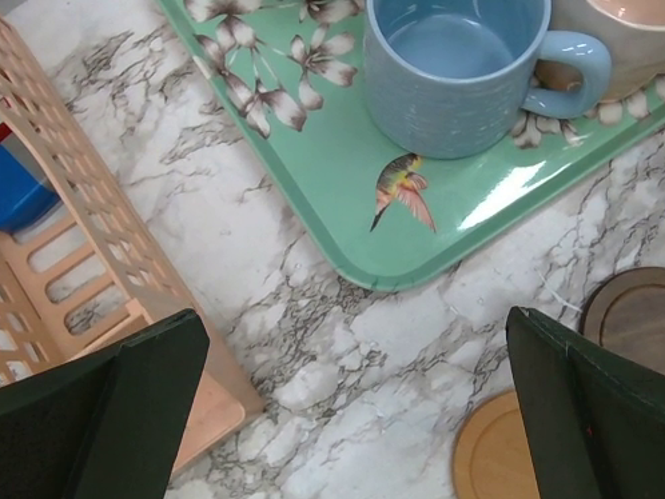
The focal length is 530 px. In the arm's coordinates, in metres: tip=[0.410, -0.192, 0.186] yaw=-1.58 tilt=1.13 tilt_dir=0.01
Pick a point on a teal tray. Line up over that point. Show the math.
Teal tray: at (275, 47)
Going straight down, the gripper lands at: (375, 356)
Offset right in the picture ~ -0.066 m
Offset up in the picture ~ 0.201 m
Picture right, in the arm's axes = (cos(yaw), sin(yaw)) = (cos(-1.58), sin(-1.58)) = (-0.009, -1.000)
Picture up, in the arm's axes = (-sin(yaw), cos(yaw)) = (1.000, -0.009)
Move = offset right * picture right + offset up * picture up = -0.066 * (-0.009, -1.000) + 0.201 * (1.000, -0.009) = (0.202, 0.064) m
Target = tip + move = (0.410, -0.192) + (0.202, 0.064) = (0.612, -0.128) m
Distance to move = sqrt(0.202**2 + 0.064**2) = 0.212 m
Lined up before moving (within 0.02 m)? 0.212 >= 0.02, so no
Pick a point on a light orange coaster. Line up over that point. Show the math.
Light orange coaster: at (492, 464)
Going straight down, the gripper lands at: (375, 356)
Offset right in the picture ~ 0.065 m
Offset up in the picture ~ -0.061 m
Picture right, in the arm's axes = (cos(yaw), sin(yaw)) = (cos(-1.58), sin(-1.58)) = (-0.009, -1.000)
Picture up, in the arm's axes = (-sin(yaw), cos(yaw)) = (1.000, -0.009)
Move = offset right * picture right + offset up * picture up = 0.065 * (-0.009, -1.000) + (-0.061) * (1.000, -0.009) = (-0.062, -0.064) m
Target = tip + move = (0.410, -0.192) + (-0.062, -0.064) = (0.348, -0.256) m
Distance to move = sqrt((-0.062)**2 + (-0.064)**2) = 0.089 m
Lined up before moving (within 0.02 m)? 0.089 >= 0.02, so no
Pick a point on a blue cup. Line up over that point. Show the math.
Blue cup: at (457, 38)
Going straight down, the gripper lands at: (375, 356)
Offset right in the picture ~ 0.053 m
Offset up in the picture ~ 0.197 m
Picture right, in the arm's axes = (cos(yaw), sin(yaw)) = (cos(-1.58), sin(-1.58)) = (-0.009, -1.000)
Picture up, in the arm's axes = (-sin(yaw), cos(yaw)) = (1.000, -0.009)
Move = offset right * picture right + offset up * picture up = 0.053 * (-0.009, -1.000) + 0.197 * (1.000, -0.009) = (0.197, -0.055) m
Target = tip + move = (0.410, -0.192) + (0.197, -0.055) = (0.607, -0.247) m
Distance to move = sqrt(0.197**2 + (-0.055)**2) = 0.205 m
Lined up before moving (within 0.02 m)? 0.205 >= 0.02, so no
